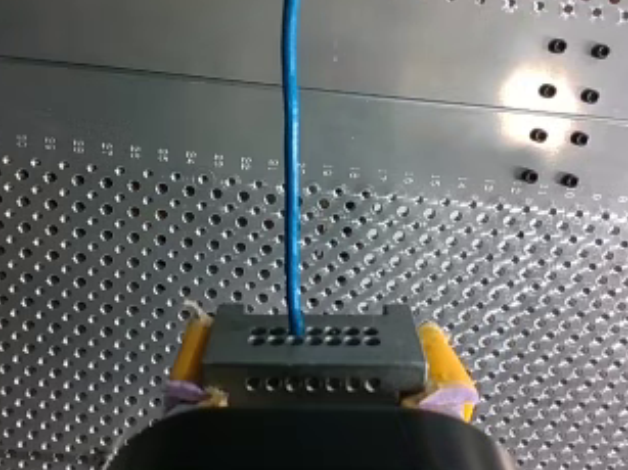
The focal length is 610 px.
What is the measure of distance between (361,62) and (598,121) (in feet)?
0.573

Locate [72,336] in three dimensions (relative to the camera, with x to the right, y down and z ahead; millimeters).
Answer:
(-191, 80, 484)

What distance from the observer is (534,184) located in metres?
0.457

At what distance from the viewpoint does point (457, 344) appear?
49.2cm

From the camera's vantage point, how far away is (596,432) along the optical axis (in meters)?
0.520

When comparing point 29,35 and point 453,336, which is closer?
point 29,35

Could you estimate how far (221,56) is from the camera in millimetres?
427

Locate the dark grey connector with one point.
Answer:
(311, 342)

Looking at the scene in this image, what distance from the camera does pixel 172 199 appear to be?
1.493 ft

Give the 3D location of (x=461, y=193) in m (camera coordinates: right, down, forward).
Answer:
(0.109, -0.031, 0.458)

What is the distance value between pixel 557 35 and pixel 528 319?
0.212m

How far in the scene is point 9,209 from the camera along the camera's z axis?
0.454 metres

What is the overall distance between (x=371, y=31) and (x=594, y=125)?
0.568 ft

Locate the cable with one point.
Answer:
(293, 150)

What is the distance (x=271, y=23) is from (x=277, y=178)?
10.6 cm

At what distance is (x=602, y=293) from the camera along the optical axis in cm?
48.3

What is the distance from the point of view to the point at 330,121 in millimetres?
440

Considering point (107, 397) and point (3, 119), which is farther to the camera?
point (107, 397)
